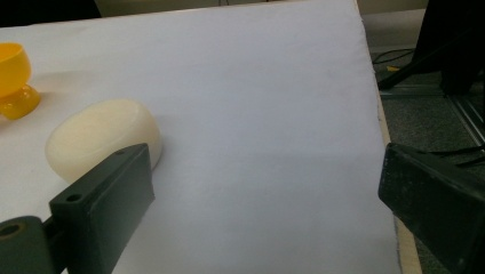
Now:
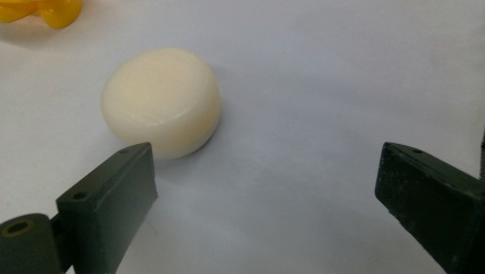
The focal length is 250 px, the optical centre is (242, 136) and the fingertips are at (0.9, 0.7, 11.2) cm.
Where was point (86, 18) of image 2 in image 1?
[44, 106]
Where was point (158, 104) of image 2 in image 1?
[96, 137]
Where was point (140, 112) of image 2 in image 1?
[79, 147]
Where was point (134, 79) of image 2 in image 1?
[77, 124]
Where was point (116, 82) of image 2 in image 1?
[60, 130]
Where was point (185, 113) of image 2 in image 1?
[122, 138]
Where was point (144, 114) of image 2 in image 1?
[83, 147]
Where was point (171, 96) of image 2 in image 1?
[108, 129]
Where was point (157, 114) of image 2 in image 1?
[94, 145]
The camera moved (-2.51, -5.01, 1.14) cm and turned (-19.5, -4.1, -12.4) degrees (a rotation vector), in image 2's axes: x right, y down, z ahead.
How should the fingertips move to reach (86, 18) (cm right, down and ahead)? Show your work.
Same point in image 1: (44, 106)
Lens distortion: small
Corrected for the turn = (44, 106) rotated by (19.5, 4.1, 12.4) degrees = (69, -29)
Shift in y = -29 − 18 = -47 px
Pixels from centre = -29 − 136 = -165 px
Depth = (focal length × move down − pixels from centre × move ahead) / shift = (250 × (-5.01) − (-165) × 1.14) / (-47) = (-1252.5 − (-188.1)) / (-47) = -1064.4 / (-47) = 22.6 cm
Right of the camera ≈ -14.3 cm
Down from the camera ≈ -10.8 cm
From the fingertips = (right, down, depth) − fingertips = (-14.3, -10.8, 22.6) − (0.9, 0.7, 11.2) = (-15.2, -11.5, 11.4) cm
Would closing now pinch that exact spot? no
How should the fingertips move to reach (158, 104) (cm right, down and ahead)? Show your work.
Same point in image 1: (96, 137)
Lens distortion: small
Corrected for the turn = (96, 137) rotated by (19.5, 4.1, 12.4) degrees = (121, 19)
Shift in y = 19 − 104 = -85 px
Pixels from centre = 19 − 136 = -117 px
Depth = (focal length × move down − pixels from centre × move ahead) / shift = (250 × (-5.01) − (-117) × 1.14) / (-85) = (-1252.5 − (-133.38)) / (-85) = -1119.12 / (-85) = 13.2 cm
Right of the camera = (x − centre x) × depth / focal length = (158 − 242) × 13.2 / 250 = -4.4 cm
Down from the camera = (y − centre y) × depth / focal length = (104 − 136) × 13.2 / 250 = -1.7 cm
From the fingertips = (right, down, depth) − fingertips = (-4.4, -1.7, 13.2) − (0.9, 0.7, 11.2) = (-5.3, -2.4, 2.0) cm
Would closing now pinch that exact spot? no
